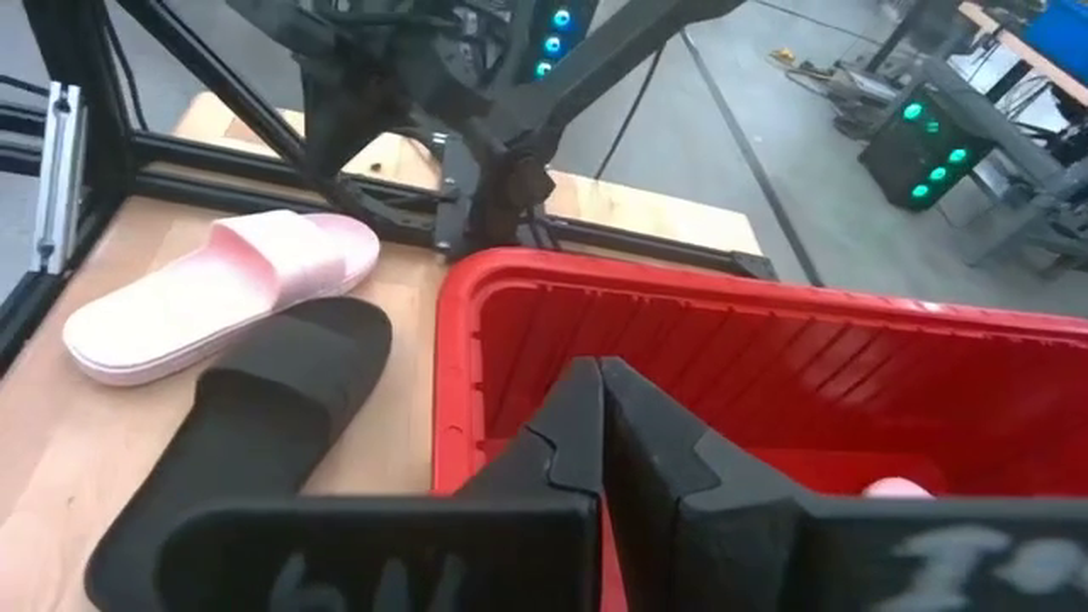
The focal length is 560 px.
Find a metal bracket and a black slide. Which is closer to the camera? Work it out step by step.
Metal bracket: pixel (65, 116), depth ≈ 43.6 cm
Black slide: pixel (284, 388), depth ≈ 37.8 cm
Depths: 37.8 < 43.6
Closer: black slide
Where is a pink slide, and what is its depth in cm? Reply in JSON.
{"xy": [281, 257], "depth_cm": 45.2}
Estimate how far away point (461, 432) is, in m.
0.250
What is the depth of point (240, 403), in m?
0.385
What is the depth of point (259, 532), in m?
0.034
